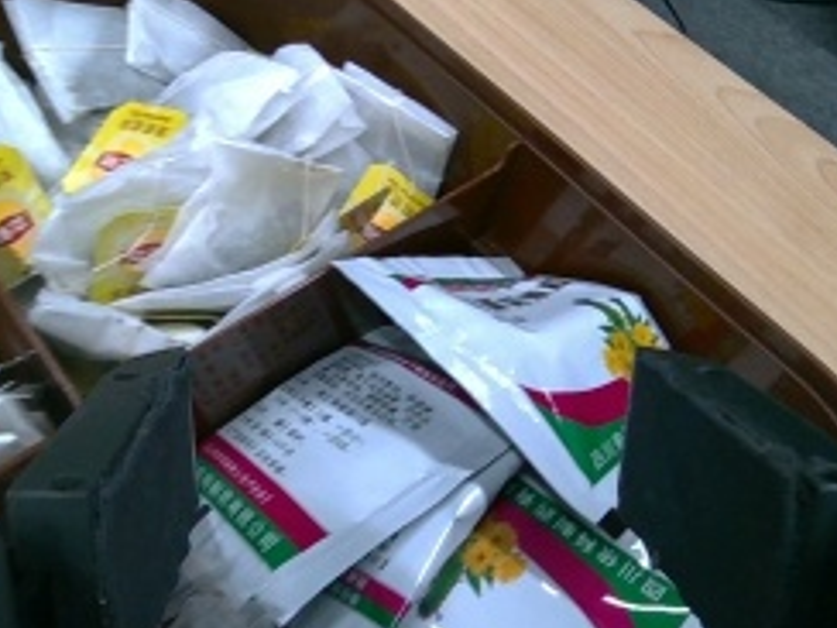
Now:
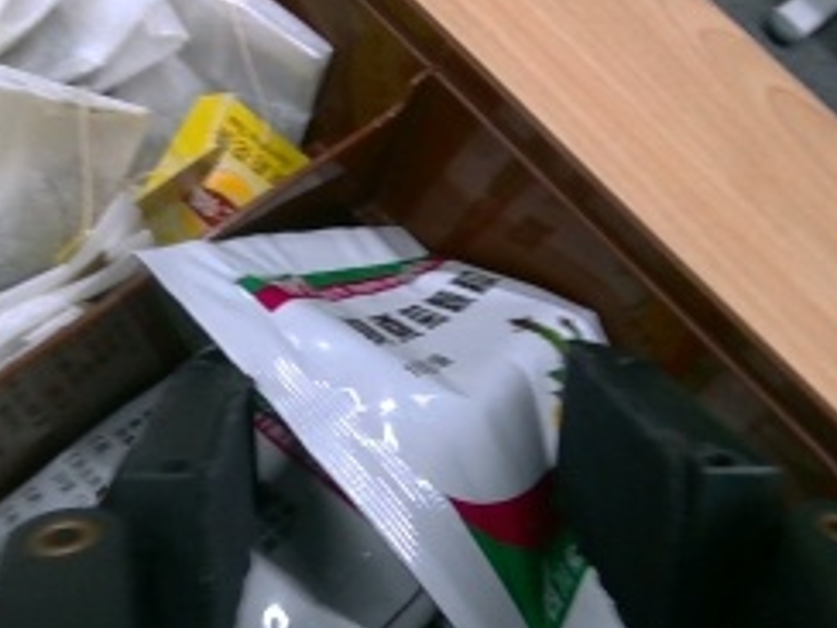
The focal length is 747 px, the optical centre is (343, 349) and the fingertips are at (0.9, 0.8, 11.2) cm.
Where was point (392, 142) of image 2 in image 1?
[498, 191]
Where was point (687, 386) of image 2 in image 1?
[720, 355]
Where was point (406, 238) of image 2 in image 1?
[511, 265]
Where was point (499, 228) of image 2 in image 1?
[579, 250]
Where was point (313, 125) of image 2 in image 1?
[444, 184]
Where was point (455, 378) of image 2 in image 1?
[531, 327]
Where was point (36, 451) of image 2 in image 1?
[263, 382]
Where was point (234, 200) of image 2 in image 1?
[389, 229]
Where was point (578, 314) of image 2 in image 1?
[626, 296]
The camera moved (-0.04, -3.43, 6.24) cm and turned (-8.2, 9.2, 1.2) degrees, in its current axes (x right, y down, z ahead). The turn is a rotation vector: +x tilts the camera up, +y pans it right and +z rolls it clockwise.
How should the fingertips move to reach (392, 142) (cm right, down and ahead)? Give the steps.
Same point in image 1: (498, 191)
Lens distortion: small
With the camera's turn undone = (498, 191) rotated by (8.2, -9.2, -1.2) degrees = (375, 77)
Shift in y = 77 - 142 = -65 px
Pixels from centre = 77 - 349 = -272 px
Depth = (focal length * move down - pixels from centre * move ahead) / shift = (747 * (-3.43) - (-272) * 6.24) / (-65) = (-2562.21 - (-1697.28)) / (-65) = -864.93 / (-65) = 13.3 cm
Right of the camera = (x - centre x) * depth / focal length = (392 - 343) * 13.3 / 747 = 0.9 cm
Down from the camera = (y - centre y) * depth / focal length = (142 - 349) * 13.3 / 747 = -3.7 cm
From the fingertips = (right, down, depth) - fingertips = (0.9, -3.7, 13.3) - (0.9, 0.8, 11.2) = (0.0, -4.5, 2.1) cm
Would the fingertips close on that exact spot? no
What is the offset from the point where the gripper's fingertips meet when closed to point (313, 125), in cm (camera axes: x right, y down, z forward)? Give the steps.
Same point in image 1: (444, 184)
Lens distortion: small
With the camera's turn undone = (444, 184) rotated by (8.2, -9.2, -1.2) degrees = (320, 68)
Shift in y = 68 - 125 = -57 px
Pixels from centre = 68 - 349 = -281 px
Depth = (focal length * move down - pixels from centre * move ahead) / shift = (747 * (-3.43) - (-281) * 6.24) / (-57) = (-2562.21 - (-1753.44)) / (-57) = -808.77 / (-57) = 14.2 cm
Right of the camera = (x - centre x) * depth / focal length = (313 - 343) * 14.2 / 747 = -0.6 cm
Down from the camera = (y - centre y) * depth / focal length = (125 - 349) * 14.2 / 747 = -4.3 cm
From the fingertips = (right, down, depth) - fingertips = (-0.6, -4.3, 14.2) - (0.9, 0.8, 11.2) = (-1.5, -5.1, 3.0) cm
Would the fingertips close on that exact spot? no
